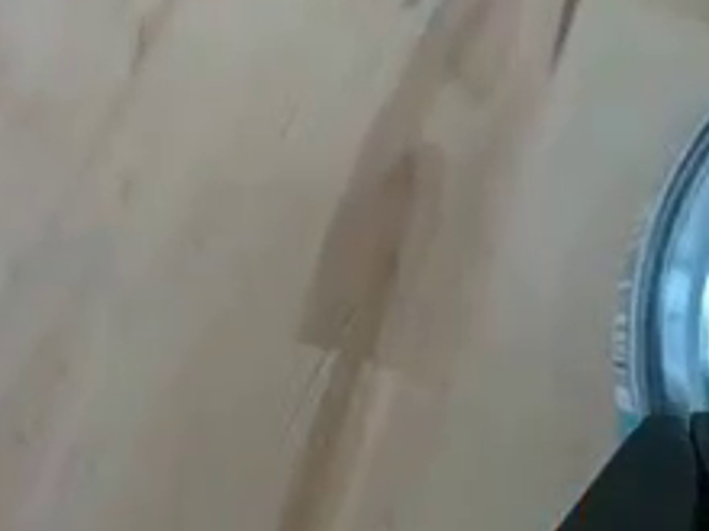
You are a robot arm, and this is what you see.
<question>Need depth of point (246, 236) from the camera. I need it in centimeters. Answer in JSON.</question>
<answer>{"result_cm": 15.4}</answer>
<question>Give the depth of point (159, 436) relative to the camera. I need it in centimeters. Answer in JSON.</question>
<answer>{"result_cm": 15.3}</answer>
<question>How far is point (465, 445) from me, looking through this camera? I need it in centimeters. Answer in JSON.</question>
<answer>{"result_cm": 14.8}</answer>
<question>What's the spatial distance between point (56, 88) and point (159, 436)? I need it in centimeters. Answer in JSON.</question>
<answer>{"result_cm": 5.1}</answer>
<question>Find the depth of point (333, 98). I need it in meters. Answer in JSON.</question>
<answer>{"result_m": 0.155}</answer>
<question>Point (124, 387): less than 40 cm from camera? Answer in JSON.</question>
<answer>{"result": true}</answer>
